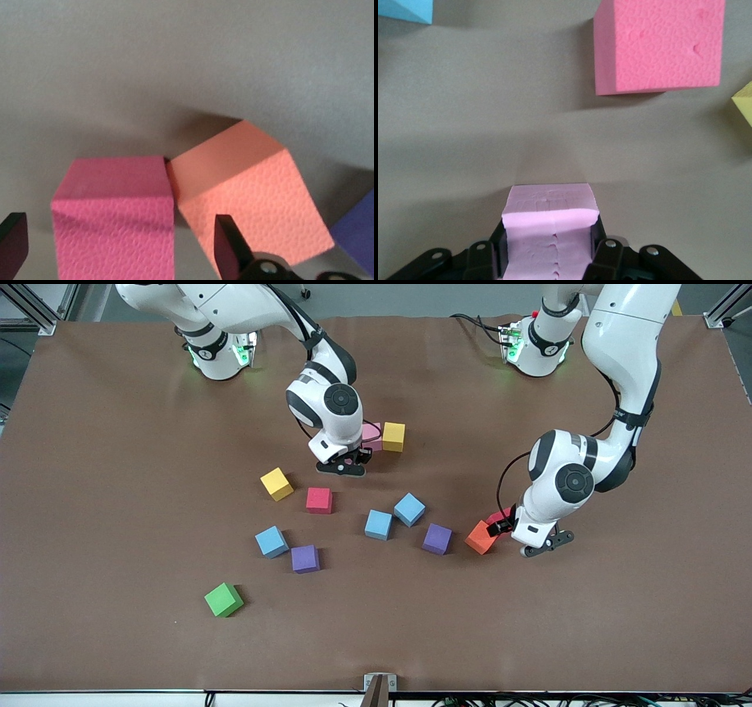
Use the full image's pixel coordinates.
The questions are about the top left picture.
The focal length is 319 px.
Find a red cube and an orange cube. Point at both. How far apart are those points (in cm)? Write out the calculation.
Red cube: at (113, 240), depth ≈ 15.7 cm
Orange cube: at (253, 194), depth ≈ 15.3 cm
Offset in the image plane ≈ 7.2 cm
Depth offset = 15.7 - 15.3 = 0.4 cm
Straight-line distance = √(offset in the image plane² + depth offset²) = √(7.2² + 0.4²) = 7.2 cm
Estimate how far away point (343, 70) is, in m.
0.203
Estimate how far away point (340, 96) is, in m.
0.206
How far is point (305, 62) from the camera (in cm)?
20.2
